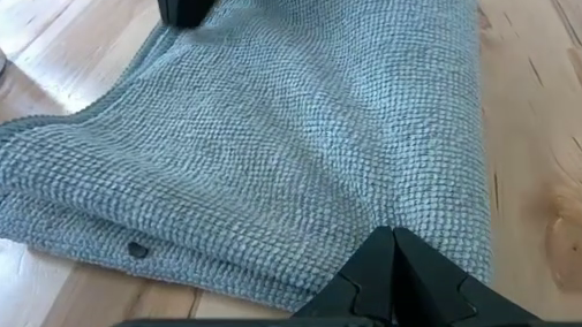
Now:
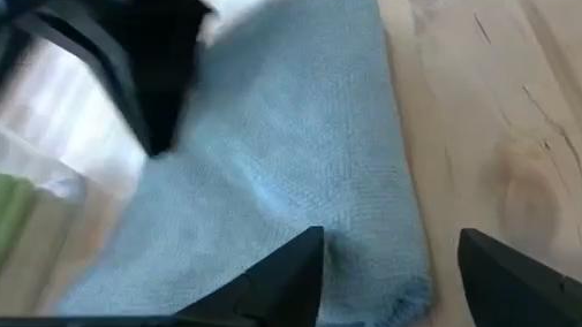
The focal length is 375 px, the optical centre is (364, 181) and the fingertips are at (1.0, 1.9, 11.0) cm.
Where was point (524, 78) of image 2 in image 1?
[574, 129]
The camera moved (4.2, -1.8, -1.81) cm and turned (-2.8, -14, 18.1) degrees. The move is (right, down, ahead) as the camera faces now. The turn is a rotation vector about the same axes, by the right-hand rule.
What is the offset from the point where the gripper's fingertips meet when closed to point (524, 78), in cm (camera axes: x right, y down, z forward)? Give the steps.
In image 1: (574, 129)
Lens distortion: small
With the camera's turn undone = (574, 129) rotated by (2.8, 14, -18.1) degrees = (681, 7)
Disparity in x = 681 − 524 = 157 px
Pixels from centre = 681 − 364 = 317 px
Depth = (focal length × move right − pixels from centre × move ahead) ÷ disparity = (375 × 4.2 − 317 × (-1.81)) ÷ 157 = (1575 − (-573.77)) ÷ 157 = 2148.77 ÷ 157 = 13.7 cm
Right of the camera = (x − centre x) × depth ÷ focal length = (524 − 364) × 13.7 ÷ 375 = 5.8 cm
Down from the camera = (y − centre y) × depth ÷ focal length = (78 − 181) × 13.7 ÷ 375 = -3.8 cm
Offset = (right, down, depth) − fingertips = (5.8, -3.8, 13.7) − (1.0, 1.9, 11.0) = (4.8, -5.7, 2.7) cm
If I closed now, would that point be between the fingertips? no
